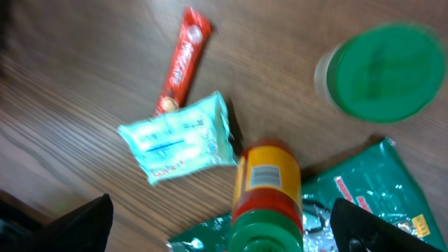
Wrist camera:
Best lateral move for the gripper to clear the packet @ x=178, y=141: right.
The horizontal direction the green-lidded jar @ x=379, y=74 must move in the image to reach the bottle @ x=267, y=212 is left.
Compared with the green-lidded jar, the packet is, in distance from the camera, farther.
